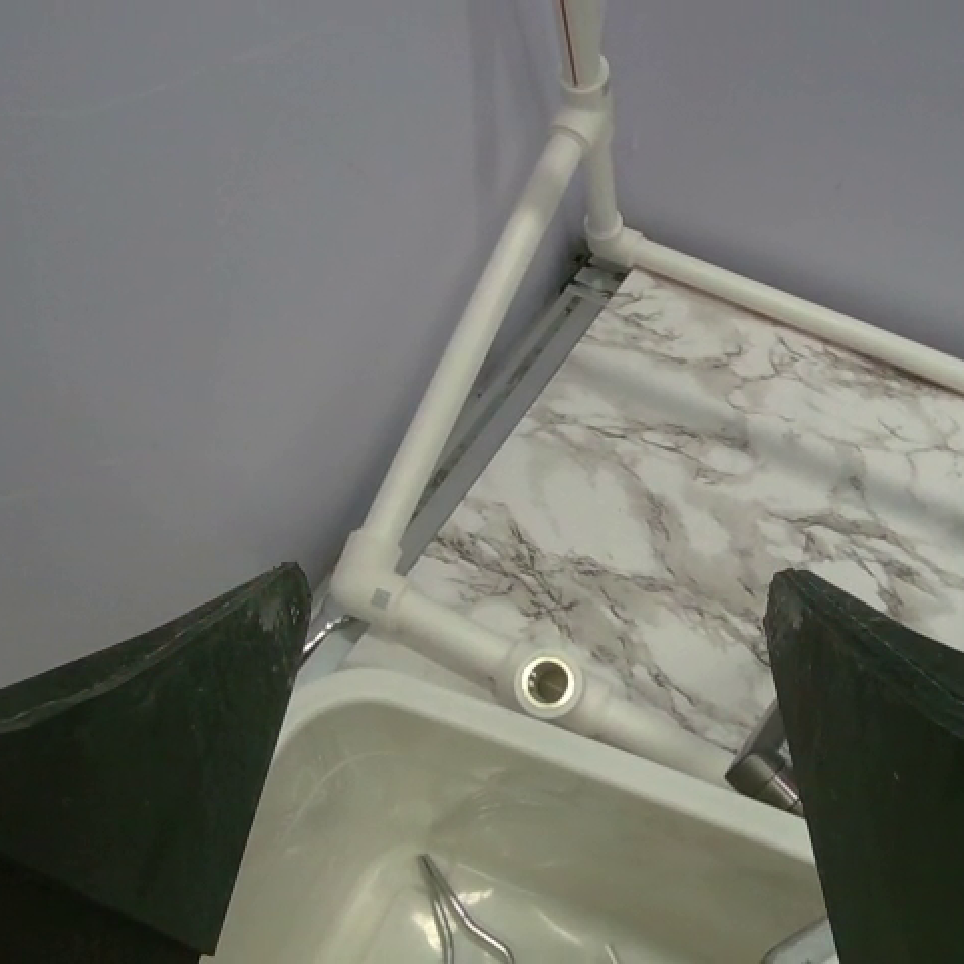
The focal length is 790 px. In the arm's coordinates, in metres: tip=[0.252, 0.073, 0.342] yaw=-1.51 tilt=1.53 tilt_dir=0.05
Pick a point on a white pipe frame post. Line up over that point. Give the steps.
White pipe frame post: at (374, 593)
Where the gripper would land: (493, 906)
Error right in the image ≈ -0.080 m
Error up in the image ≈ 0.162 m
Image right, in the arm's axes = (cos(yaw), sin(yaw)) = (cos(-1.51), sin(-1.51)) = (0.061, -0.998)
Image up, in the arm's axes = (-sin(yaw), cos(yaw)) = (0.998, 0.061)
Move = error right × image right + error up × image up = -0.080 × (0.061, -0.998) + 0.162 × (0.998, 0.061) = (0.157, 0.090) m
Target = tip + move = (0.252, 0.073) + (0.157, 0.090) = (0.409, 0.163) m
Length of the move = √(0.157² + 0.090²) = 0.181 m
Lined up before moving (within 0.02 m)? 0.181 ≥ 0.02, so no
